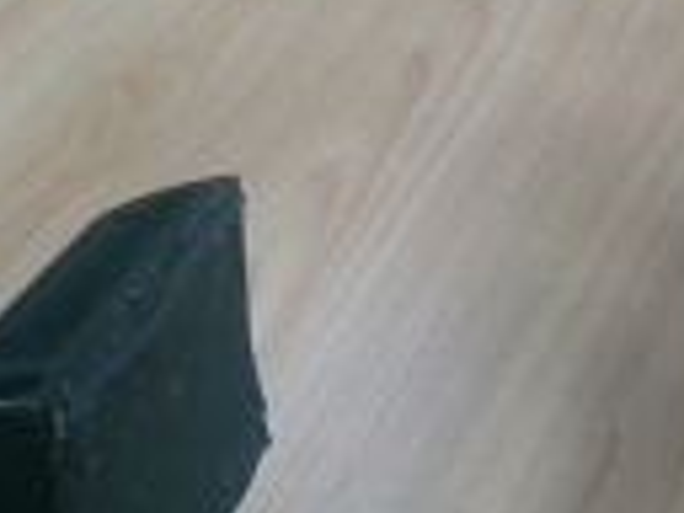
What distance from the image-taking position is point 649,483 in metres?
0.24

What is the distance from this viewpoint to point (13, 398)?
0.247 ft

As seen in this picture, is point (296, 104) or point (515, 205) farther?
point (296, 104)

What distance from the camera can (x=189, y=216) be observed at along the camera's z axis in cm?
9.8

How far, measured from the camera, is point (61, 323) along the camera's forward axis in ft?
0.27

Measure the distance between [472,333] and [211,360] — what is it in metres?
0.17

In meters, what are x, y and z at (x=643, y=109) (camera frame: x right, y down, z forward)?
(0.081, -0.040, 0.304)

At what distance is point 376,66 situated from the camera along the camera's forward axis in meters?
0.32

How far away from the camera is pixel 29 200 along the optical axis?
0.30 meters

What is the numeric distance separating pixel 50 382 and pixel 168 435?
15mm

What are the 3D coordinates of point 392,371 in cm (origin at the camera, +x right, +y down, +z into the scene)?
(1.2, 2.5, 26.0)

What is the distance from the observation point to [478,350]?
0.26 m

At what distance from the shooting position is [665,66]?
1.030 ft

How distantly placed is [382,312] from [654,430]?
68 millimetres

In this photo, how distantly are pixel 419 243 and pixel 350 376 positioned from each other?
0.133ft

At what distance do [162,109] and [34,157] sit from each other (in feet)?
0.11

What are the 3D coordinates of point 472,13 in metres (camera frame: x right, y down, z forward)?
(0.039, -0.071, 0.334)

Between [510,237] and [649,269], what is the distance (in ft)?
0.11

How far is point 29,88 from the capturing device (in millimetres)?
328

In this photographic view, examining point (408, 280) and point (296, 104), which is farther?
point (296, 104)
